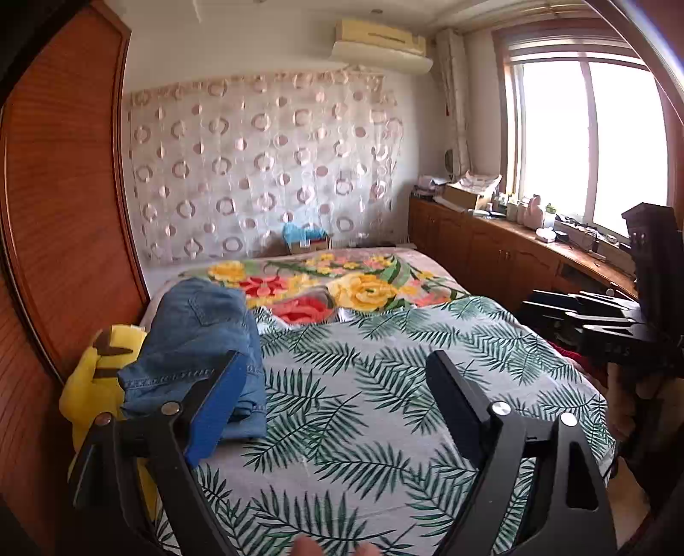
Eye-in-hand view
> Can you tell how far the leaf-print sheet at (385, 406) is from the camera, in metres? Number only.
0.32
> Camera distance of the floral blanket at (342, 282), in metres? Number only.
1.17
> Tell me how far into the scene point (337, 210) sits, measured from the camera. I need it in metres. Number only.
2.02
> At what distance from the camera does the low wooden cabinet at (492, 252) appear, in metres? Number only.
1.40
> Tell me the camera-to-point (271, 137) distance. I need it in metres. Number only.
1.65
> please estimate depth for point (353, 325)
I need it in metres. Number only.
0.47
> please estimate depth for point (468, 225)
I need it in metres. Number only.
1.56
